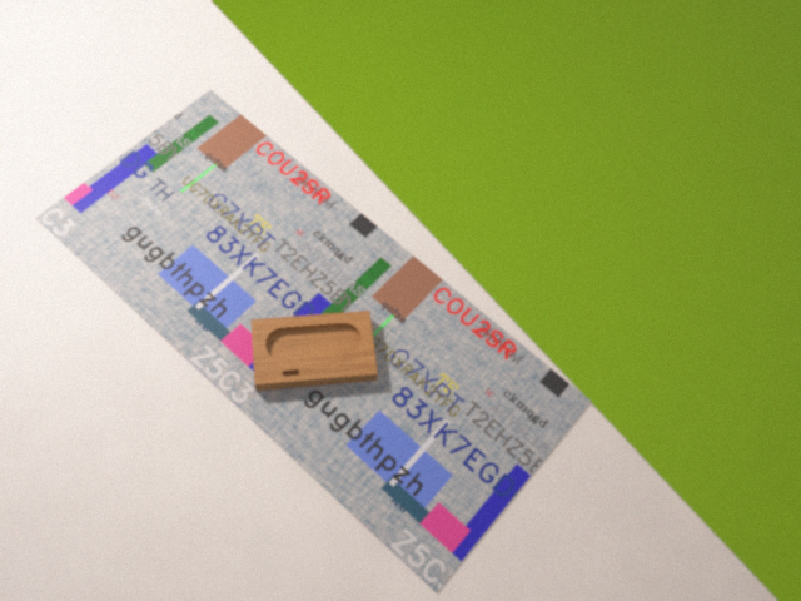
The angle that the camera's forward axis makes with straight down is 26 deg.
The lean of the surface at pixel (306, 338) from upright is 90 deg.
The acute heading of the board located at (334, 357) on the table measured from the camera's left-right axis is 7 deg.
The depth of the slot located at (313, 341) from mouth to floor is 0.8cm.
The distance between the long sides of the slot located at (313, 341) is 3.3cm.
